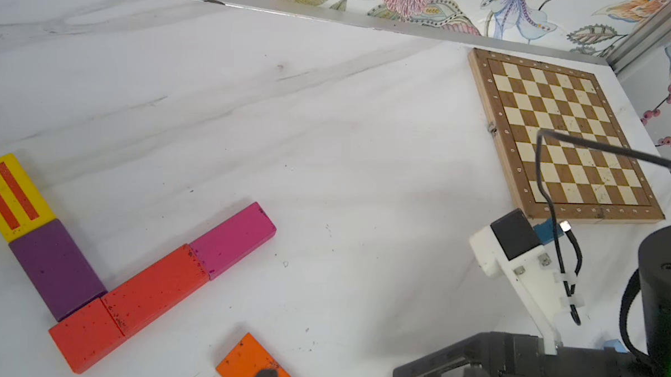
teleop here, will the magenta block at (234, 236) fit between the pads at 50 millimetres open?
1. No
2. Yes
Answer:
2. Yes
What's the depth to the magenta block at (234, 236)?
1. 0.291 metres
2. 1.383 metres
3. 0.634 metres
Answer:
1. 0.291 metres
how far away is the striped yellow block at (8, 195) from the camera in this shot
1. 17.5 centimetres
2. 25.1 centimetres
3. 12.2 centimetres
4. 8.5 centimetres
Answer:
2. 25.1 centimetres
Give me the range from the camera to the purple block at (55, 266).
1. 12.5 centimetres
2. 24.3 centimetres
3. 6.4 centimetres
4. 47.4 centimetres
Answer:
2. 24.3 centimetres
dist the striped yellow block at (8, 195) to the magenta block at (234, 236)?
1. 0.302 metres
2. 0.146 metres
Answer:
2. 0.146 metres
